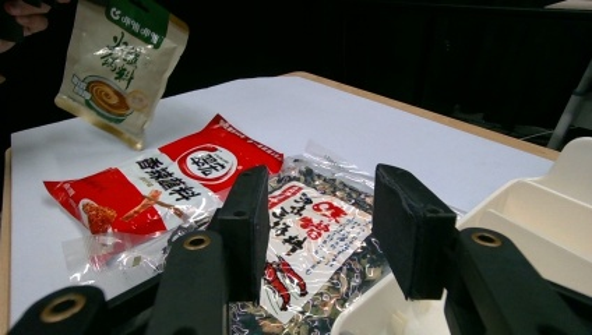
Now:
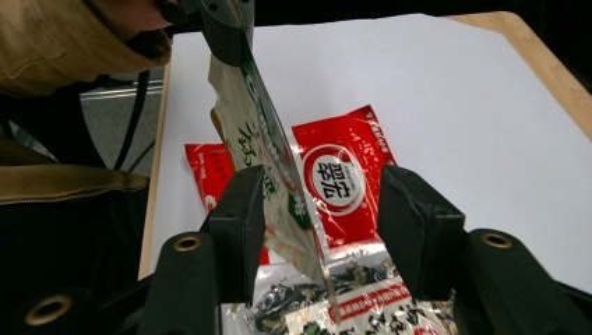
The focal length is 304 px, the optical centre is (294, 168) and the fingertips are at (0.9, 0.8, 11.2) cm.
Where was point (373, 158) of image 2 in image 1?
[235, 143]
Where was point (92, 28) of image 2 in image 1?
out of view
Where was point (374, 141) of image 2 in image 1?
[233, 134]
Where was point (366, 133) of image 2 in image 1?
[225, 132]
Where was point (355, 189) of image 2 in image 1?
[228, 162]
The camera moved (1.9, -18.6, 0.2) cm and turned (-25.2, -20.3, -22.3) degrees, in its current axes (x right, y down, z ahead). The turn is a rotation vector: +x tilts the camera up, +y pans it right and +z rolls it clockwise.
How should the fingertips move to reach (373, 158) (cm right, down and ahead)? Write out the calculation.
Match in image 1: (235, 143)
Lens distortion: small
Without the rotation = (235, 143) rotated by (25.2, 20.3, 22.3) degrees = (388, -7)
Shift in y = -7 − 158 = -165 px
Pixels from centre = -7 − 168 = -175 px
Depth = (focal length × move down − pixels from centre × move ahead) ÷ shift = (304 × (-18.6) − (-175) × 0.2) ÷ (-165) = (-5654.4 − (-35)) ÷ (-165) = -5619.4 ÷ (-165) = 34.1 cm
Right of the camera = (x − centre x) × depth ÷ focal length = (373 − 294) × 34.1 ÷ 304 = 8.9 cm
Down from the camera = (y − centre y) × depth ÷ focal length = (158 − 168) × 34.1 ÷ 304 = -1.1 cm
Offset = (right, down, depth) − fingertips = (8.9, -1.1, 34.1) − (0.9, 0.8, 11.2) = (8.0, -1.9, 22.9) cm
Between the fingers? no
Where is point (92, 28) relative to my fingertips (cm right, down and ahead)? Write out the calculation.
Match in image 1: out of view, so can't triangulate
Depth by eye ≈ 23.0 cm
Right of the camera ≈ -15.5 cm
Down from the camera ≈ -10.7 cm
Offset = (right, down, depth) − fingertips = (-15.5, -10.7, 23.0) − (0.9, 0.8, 11.2) = (-16.4, -11.5, 11.8) cm
Between the fingers? no
